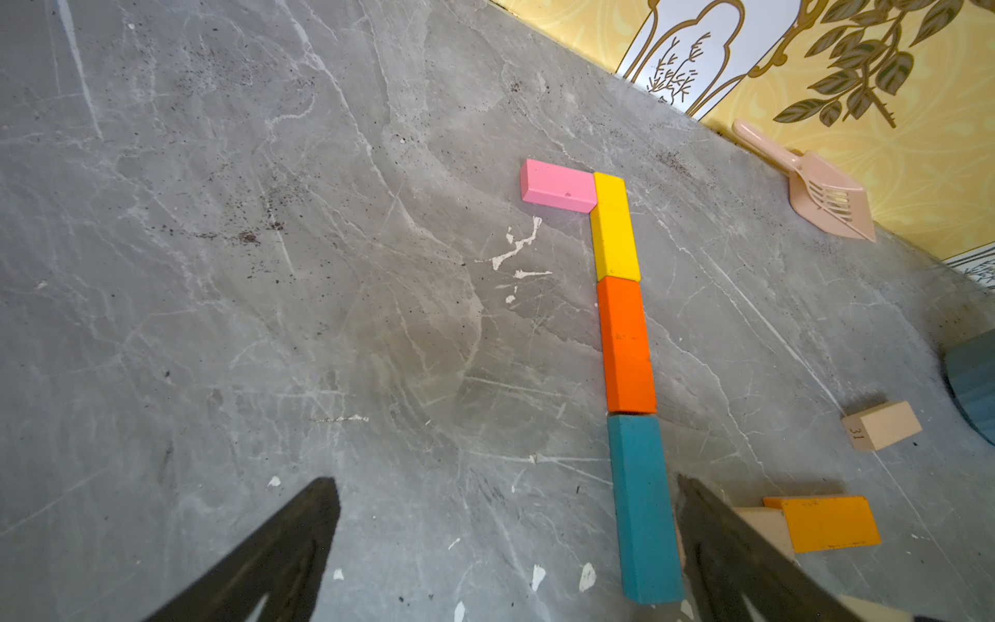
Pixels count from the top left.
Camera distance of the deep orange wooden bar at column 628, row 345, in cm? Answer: About 23.8 centimetres.
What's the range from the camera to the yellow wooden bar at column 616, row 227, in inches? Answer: It's about 10.9 inches away.
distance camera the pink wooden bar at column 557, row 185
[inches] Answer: It's roughly 10.7 inches from the lens.
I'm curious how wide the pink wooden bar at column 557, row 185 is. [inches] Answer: The pink wooden bar at column 557, row 185: about 1.3 inches.
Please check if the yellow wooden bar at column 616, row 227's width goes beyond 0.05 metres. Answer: Nope.
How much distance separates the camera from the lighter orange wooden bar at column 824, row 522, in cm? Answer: I'd say 23.5 centimetres.
